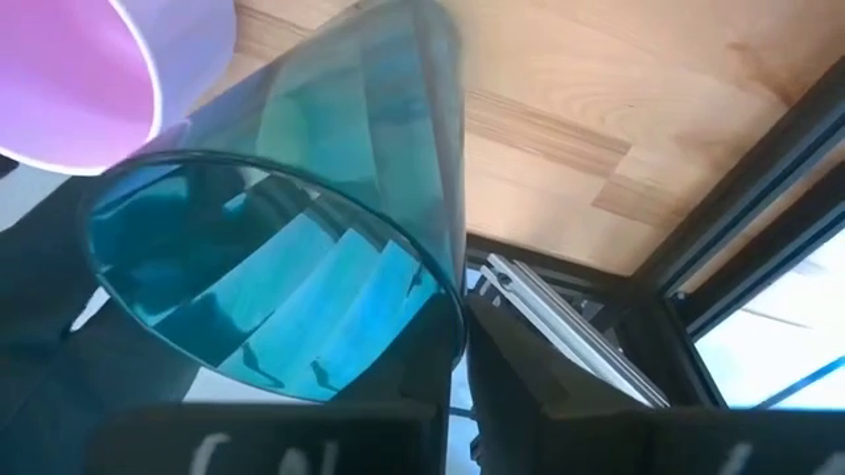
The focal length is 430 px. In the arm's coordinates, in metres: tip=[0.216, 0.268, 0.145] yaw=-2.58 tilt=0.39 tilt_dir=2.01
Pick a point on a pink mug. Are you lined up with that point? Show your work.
Pink mug: pixel (112, 63)
Spot straight below the gripper: (459, 68)
Gap right in the picture ≈ -0.166 m
Gap up in the picture ≈ 0.010 m
Picture right, in the arm's axes = (cos(yaw), sin(yaw)) = (cos(-2.58), sin(-2.58)) = (-0.846, -0.533)
Picture up, in the arm's axes = (-sin(yaw), cos(yaw)) = (0.533, -0.846)
Move = gap right × picture right + gap up × picture up = -0.166 × (-0.846, -0.533) + 0.010 × (0.533, -0.846) = (0.146, 0.080) m
Target = tip + move = (0.216, 0.268) + (0.146, 0.080) = (0.362, 0.348) m
Distance to move = √(0.146² + 0.080²) = 0.166 m
Lined up (within 0.02 m)? 0.166 ≥ 0.02, so no
